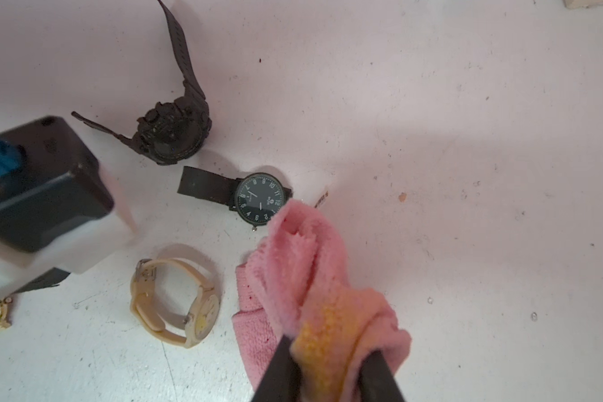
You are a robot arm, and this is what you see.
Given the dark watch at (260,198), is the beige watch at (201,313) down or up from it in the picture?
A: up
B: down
B: down
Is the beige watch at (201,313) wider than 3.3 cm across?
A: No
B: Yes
B: Yes
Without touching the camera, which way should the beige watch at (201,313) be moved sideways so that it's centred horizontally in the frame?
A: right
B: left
A: right
